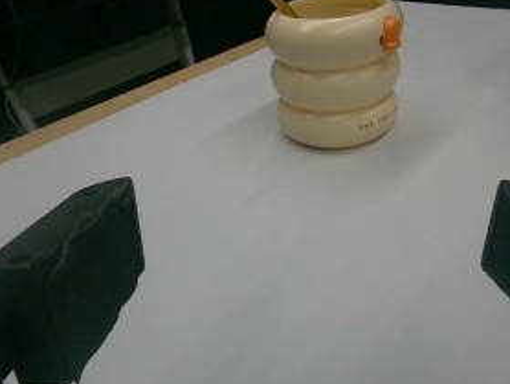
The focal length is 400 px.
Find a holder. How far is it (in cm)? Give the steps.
Location: (336, 72)
Edges: (272, 71), (399, 71)
Span in the image = 399 - 272 = 127 px
True span ≈ 9.6 cm
Distance from the camera = focal length × true span / span in the image = 400 × 9.6 / 127 = 30.2 cm
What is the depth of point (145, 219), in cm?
28.6
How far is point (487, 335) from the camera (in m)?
0.187
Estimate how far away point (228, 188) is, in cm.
30.5
